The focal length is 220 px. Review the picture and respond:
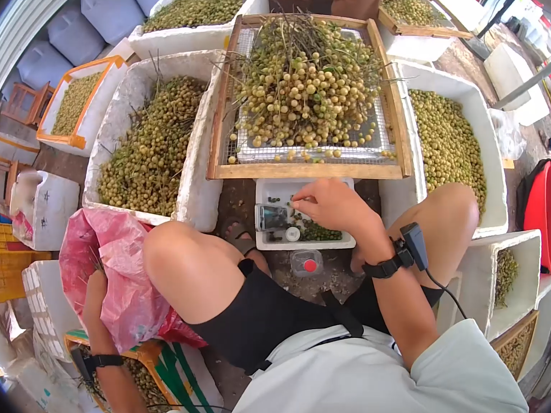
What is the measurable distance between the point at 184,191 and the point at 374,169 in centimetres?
44.5

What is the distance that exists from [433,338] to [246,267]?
36.4cm

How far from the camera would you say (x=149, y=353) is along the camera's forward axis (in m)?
0.443

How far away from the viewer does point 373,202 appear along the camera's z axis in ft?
2.517

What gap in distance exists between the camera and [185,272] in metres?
0.280

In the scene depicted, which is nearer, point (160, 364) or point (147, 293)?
point (147, 293)

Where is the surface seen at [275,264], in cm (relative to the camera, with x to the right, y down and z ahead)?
(0.0, 20.5, 76.4)

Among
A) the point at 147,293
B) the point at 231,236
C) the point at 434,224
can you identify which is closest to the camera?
the point at 434,224

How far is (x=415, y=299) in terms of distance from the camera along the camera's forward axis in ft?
0.845

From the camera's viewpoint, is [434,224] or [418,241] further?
[434,224]

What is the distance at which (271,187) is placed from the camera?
78.8cm

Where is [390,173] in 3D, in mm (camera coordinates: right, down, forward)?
(258, -73, 445)

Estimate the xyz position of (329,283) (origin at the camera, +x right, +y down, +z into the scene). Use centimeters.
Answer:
(19.4, 27.8, 74.7)

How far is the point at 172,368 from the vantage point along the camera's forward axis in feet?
1.588

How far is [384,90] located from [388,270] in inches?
18.98

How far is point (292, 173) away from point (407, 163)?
0.887 feet

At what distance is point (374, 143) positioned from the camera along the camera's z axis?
1.571 ft

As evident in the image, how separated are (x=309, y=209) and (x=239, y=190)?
496mm

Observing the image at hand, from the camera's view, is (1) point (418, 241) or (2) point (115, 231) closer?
(1) point (418, 241)

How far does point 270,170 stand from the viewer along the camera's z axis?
46.2 centimetres

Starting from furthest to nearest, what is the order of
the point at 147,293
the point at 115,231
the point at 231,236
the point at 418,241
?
1. the point at 231,236
2. the point at 115,231
3. the point at 147,293
4. the point at 418,241

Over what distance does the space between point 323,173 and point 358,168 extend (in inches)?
3.16

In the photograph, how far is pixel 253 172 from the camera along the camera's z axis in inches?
18.00
